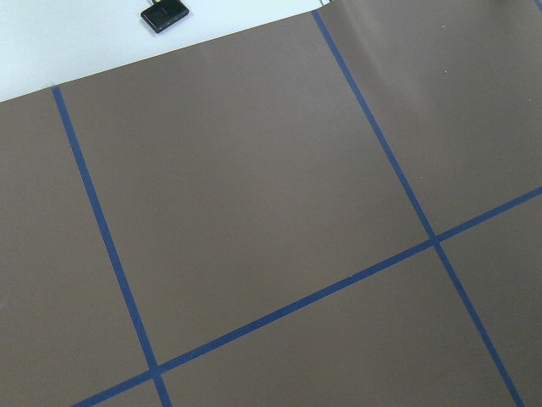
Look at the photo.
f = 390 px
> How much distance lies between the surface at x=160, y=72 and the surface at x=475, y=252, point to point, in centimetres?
Estimated: 51.5 centimetres.
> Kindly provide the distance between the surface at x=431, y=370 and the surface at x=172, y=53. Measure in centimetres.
I get 56.0 centimetres.
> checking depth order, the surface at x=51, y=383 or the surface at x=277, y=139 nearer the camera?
Going with the surface at x=51, y=383.
